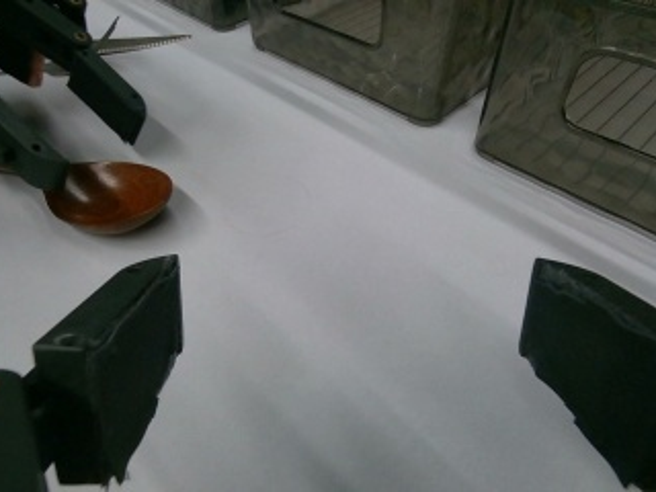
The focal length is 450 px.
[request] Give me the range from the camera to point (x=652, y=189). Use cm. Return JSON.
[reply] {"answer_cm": 16.8}
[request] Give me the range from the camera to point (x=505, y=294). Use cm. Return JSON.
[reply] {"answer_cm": 16.2}
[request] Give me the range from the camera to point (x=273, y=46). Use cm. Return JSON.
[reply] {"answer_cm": 28.3}
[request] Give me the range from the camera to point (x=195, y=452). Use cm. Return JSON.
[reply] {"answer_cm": 12.9}
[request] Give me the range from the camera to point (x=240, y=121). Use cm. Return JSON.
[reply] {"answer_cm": 24.2}
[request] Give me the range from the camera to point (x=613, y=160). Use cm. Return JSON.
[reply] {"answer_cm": 17.3}
